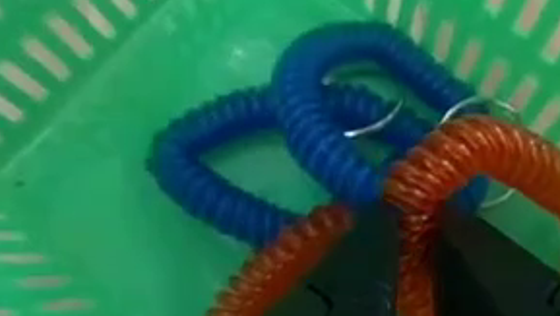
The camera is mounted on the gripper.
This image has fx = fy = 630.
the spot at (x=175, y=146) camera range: 14.8 centimetres.
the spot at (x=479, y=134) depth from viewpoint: 10.6 centimetres.
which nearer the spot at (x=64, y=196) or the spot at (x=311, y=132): The spot at (x=311, y=132).
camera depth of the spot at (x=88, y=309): 15.0 centimetres.
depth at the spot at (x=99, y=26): 16.0 centimetres.
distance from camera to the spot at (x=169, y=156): 14.7 centimetres.
